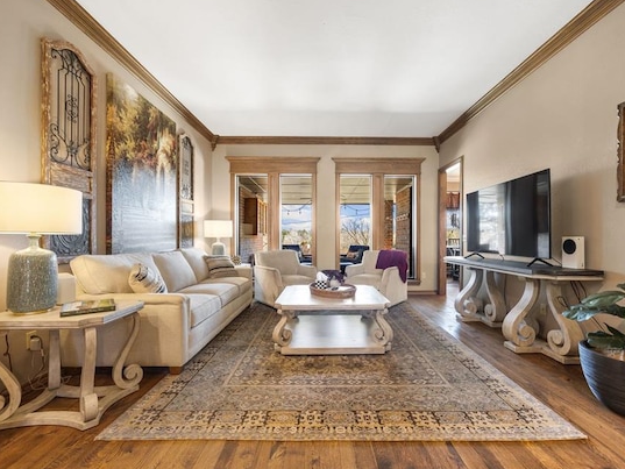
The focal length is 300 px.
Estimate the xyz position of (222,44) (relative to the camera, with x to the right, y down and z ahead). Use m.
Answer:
(-0.83, -1.79, 2.89)

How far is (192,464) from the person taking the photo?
1.44 metres

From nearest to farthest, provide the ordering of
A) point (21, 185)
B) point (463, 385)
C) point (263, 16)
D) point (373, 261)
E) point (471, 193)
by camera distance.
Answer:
1. point (21, 185)
2. point (463, 385)
3. point (263, 16)
4. point (471, 193)
5. point (373, 261)

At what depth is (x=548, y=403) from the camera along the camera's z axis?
1829 mm

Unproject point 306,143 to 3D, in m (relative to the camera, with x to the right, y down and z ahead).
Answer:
(-0.09, -1.69, 5.63)

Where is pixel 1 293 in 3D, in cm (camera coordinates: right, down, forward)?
(-199, 38, 205)

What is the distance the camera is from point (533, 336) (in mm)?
2633

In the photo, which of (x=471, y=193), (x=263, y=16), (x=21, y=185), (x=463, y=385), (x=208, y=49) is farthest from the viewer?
(x=471, y=193)

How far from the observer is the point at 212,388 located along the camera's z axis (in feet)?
6.94

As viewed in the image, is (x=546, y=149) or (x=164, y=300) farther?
(x=546, y=149)

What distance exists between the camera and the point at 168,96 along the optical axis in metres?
3.99

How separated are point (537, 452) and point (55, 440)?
2.47 meters

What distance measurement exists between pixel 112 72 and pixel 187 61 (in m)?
0.71

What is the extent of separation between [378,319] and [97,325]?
6.72 feet

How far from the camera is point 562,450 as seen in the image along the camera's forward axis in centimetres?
143

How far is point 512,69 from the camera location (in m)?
3.15

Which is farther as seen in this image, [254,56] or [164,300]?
[254,56]

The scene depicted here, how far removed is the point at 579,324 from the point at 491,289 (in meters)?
1.10

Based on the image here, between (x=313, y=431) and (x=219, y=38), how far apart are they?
3201 millimetres

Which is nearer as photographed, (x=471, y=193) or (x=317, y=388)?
(x=317, y=388)

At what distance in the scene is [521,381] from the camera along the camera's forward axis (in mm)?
2118

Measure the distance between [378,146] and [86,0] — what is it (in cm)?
435

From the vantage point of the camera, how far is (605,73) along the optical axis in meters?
2.22
